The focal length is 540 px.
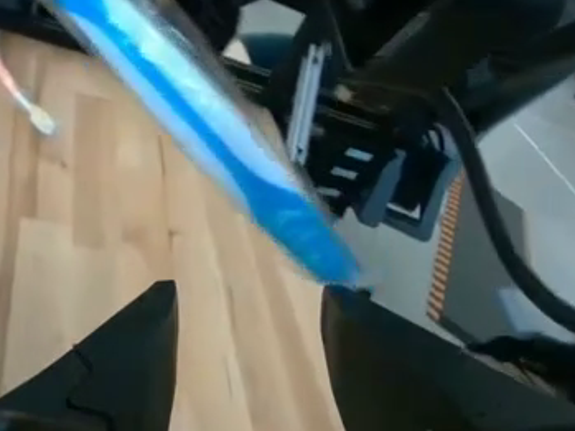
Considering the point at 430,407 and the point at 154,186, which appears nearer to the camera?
the point at 430,407

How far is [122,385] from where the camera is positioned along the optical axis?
0.206 ft

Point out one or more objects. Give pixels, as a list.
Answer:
- clear wrapper [163,76]

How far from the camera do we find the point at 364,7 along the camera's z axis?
0.515ft

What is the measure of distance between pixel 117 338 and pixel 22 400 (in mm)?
20

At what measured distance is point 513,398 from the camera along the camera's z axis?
0.066 meters

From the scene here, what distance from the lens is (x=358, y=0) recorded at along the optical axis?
157mm

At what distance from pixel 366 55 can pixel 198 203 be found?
1.509 feet

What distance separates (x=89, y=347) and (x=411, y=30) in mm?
122

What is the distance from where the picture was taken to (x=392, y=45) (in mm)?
154

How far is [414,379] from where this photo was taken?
2.85 inches

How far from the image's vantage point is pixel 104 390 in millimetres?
61

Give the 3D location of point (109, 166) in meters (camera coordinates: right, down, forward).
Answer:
(-0.193, -0.053, 0.557)

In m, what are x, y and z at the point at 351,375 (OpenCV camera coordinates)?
(0.010, 0.027, 0.092)

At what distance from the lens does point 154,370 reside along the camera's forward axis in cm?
7.7
